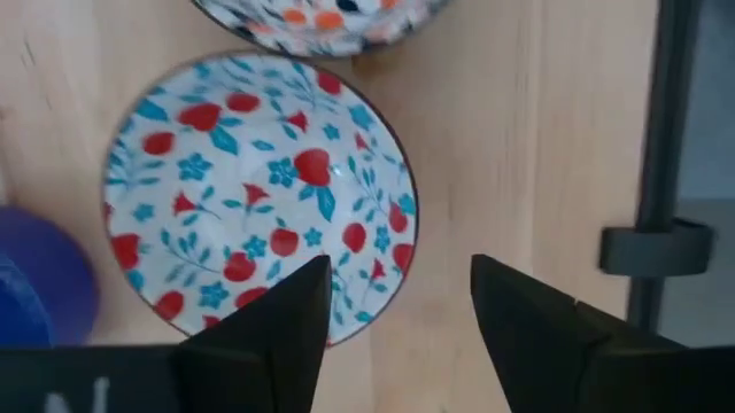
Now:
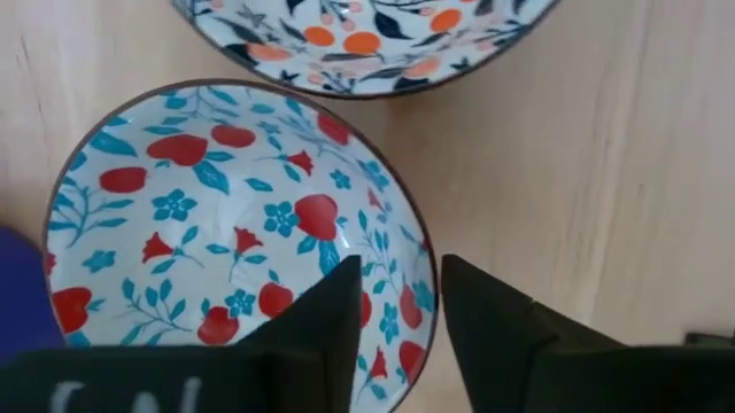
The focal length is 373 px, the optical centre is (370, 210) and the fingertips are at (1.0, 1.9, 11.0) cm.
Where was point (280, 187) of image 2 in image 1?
[280, 146]
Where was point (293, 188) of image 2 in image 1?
[291, 145]
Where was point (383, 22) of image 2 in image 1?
[343, 2]
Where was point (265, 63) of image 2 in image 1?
[264, 37]
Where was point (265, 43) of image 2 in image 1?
[258, 23]
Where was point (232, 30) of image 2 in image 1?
[233, 14]
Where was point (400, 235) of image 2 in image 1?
[384, 162]
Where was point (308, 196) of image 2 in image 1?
[304, 151]
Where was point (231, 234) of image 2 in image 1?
[242, 190]
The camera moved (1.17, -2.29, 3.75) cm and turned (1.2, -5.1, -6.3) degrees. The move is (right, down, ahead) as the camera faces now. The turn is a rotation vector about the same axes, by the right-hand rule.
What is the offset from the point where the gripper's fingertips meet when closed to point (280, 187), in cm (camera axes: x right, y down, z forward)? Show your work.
In image 1: (280, 146)
Lens distortion: small
Without the rotation = (280, 146) rotated by (-1.2, 5.1, 6.3) degrees = (322, 147)
Parallax in x = 322 - 280 = 42 px
Pixels from centre = 322 - 370 = -48 px
Depth = (focal length * move right - pixels from centre * move ahead) / parallax = (373 * 1.17 - (-48) * 3.75) / 42 = (436.41 - (-180)) / 42 = 616.41 / 42 = 14.7 cm
Right of the camera = (x - centre x) * depth / focal length = (280 - 370) * 14.7 / 373 = -3.5 cm
Down from the camera = (y - centre y) * depth / focal length = (187 - 210) * 14.7 / 373 = -0.9 cm
From the fingertips = (right, down, depth) - fingertips = (-3.5, -0.9, 14.7) - (1.0, 1.9, 11.0) = (-4.5, -2.8, 3.7) cm
Is that point where the fingertips would close? no
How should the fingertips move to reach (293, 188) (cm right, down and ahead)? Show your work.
In image 1: (291, 145)
Lens distortion: small
Without the rotation = (291, 145) rotated by (-1.2, 5.1, 6.3) degrees = (332, 148)
Parallax in y = 148 - 188 = -40 px
Pixels from centre = 148 - 210 = -62 px
Depth = (focal length * move down - pixels from centre * move ahead) / parallax = (373 * (-2.29) - (-62) * 3.75) / (-40) = (-854.17 - (-232.5)) / (-40) = -621.67 / (-40) = 15.5 cm
Right of the camera = (x - centre x) * depth / focal length = (293 - 370) * 15.5 / 373 = -3.2 cm
Down from the camera = (y - centre y) * depth / focal length = (188 - 210) * 15.5 / 373 = -0.9 cm
From the fingertips = (right, down, depth) - fingertips = (-3.2, -0.9, 15.5) - (1.0, 1.9, 11.0) = (-4.2, -2.8, 4.5) cm
Is that point where the fingertips would close? no
